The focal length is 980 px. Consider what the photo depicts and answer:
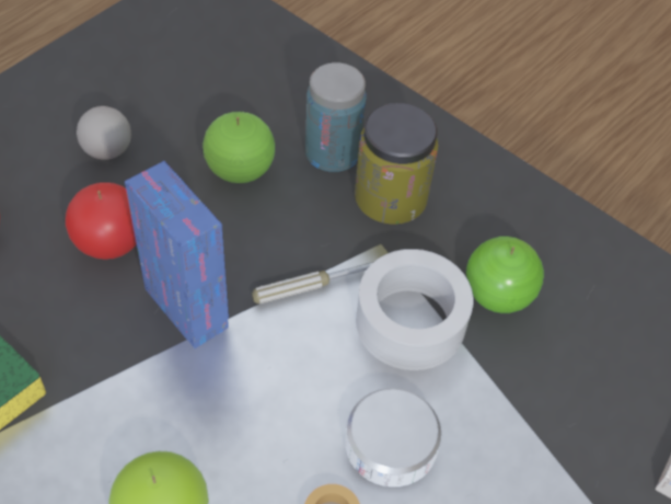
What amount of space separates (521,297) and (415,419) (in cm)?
16.8

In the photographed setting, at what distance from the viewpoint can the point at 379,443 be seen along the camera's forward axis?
85.8cm

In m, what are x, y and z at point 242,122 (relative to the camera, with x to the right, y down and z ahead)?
(-0.097, -0.136, 1.031)

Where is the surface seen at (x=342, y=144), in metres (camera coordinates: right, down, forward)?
(0.007, -0.115, 1.048)

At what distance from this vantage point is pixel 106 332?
3.127 ft

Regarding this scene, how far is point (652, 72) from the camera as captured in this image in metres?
2.485

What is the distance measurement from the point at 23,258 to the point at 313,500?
0.395 m

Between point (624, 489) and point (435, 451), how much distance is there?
181mm

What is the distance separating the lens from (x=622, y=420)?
3.028ft

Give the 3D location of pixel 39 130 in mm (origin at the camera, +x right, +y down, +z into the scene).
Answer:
(-329, -135, 1103)

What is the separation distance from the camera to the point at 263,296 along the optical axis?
970 mm

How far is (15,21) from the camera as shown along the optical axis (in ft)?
8.109

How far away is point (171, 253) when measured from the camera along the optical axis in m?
0.847

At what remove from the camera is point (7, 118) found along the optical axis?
1112 mm

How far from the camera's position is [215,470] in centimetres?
87.3
